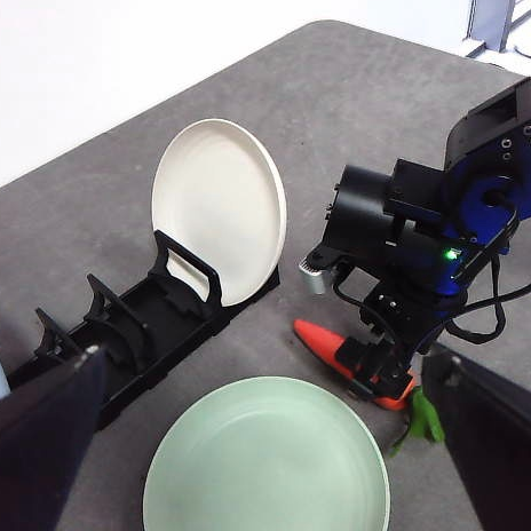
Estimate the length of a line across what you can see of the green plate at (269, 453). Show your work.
True size ≈ 19.2 cm
Edges: (156, 453), (379, 453)
Size in pixels = 379 - 156 = 223 px
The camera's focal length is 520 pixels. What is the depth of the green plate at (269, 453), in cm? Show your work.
Distance = focal length * true size / size in pixels = 520 * 19.2 / 223 = 44.8 cm
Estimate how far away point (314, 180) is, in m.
0.715
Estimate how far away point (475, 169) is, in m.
0.320
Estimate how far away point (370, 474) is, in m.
0.433
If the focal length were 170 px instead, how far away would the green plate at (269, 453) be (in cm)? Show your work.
Distance = focal length * true size / size in pixels = 170 * 19.2 / 223 = 14.6 cm
